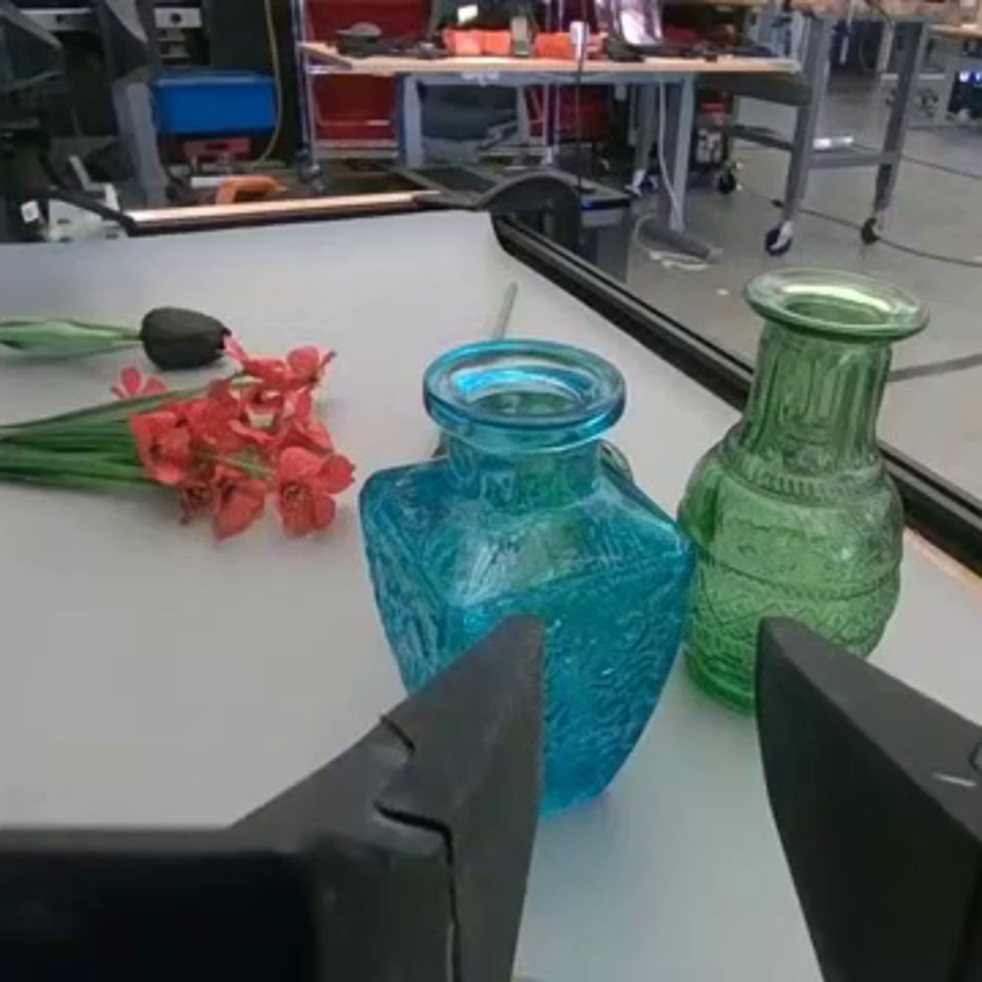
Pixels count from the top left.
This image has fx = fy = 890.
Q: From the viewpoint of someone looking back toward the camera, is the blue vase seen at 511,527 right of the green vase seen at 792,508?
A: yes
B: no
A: A
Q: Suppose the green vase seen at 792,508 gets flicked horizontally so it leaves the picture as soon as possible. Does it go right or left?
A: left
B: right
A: B
